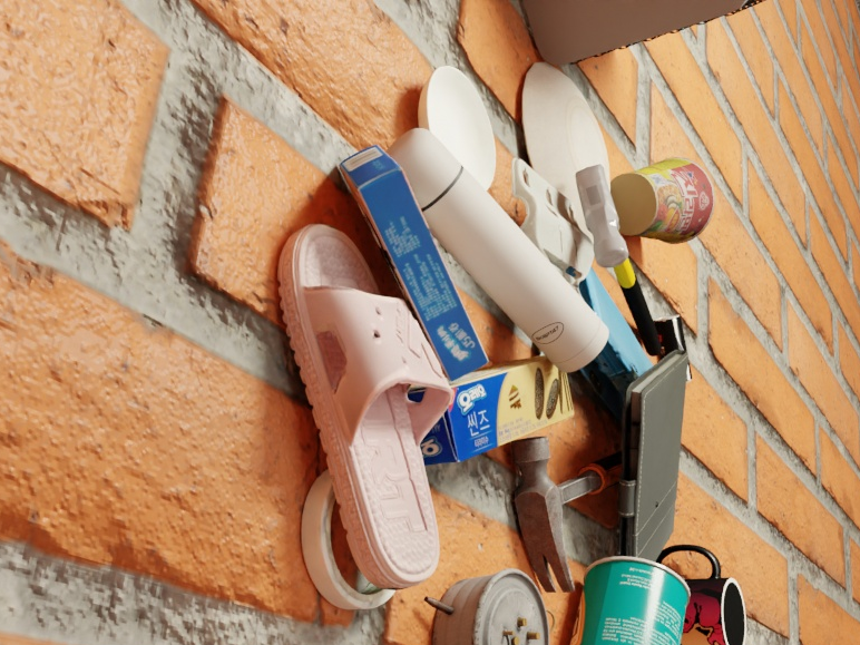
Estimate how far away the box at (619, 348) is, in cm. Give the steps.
Edges: (592, 271), (618, 419)
True size across the line of sight ~ 15.2 cm
Apparent size = sqrt((618 - 592)**2 + (419 - 271)**2) = 150 px
Focal length ~ 1020 px
Distance from the camera = focal length * true size / apparent size = 1020 * 15.2 / 150 = 103.4 cm
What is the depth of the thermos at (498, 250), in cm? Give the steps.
Edges: (396, 141), (592, 359)
True size across the line of sight ~ 22.5 cm
Apparent size = sqrt((592 - 396)**2 + (359 - 141)**2) = 293 px
Distance from the camera = focal length * true size / apparent size = 1020 * 22.5 / 293 = 78.3 cm
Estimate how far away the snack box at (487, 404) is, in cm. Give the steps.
Edges: (419, 446), (571, 388)
True size across the line of sight ~ 12.5 cm
Apparent size = sqrt((571 - 419)**2 + (446 - 388)**2) = 163 px
Distance from the camera = focal length * true size / apparent size = 1020 * 12.5 / 163 = 78.2 cm
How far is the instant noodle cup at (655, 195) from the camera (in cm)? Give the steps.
Edges: (612, 198), (713, 198)
True size across the line of sight ~ 11.4 cm
Apparent size = 713 - 612 = 101 px
Distance from the camera = focal length * true size / apparent size = 1020 * 11.4 / 101 = 115.1 cm
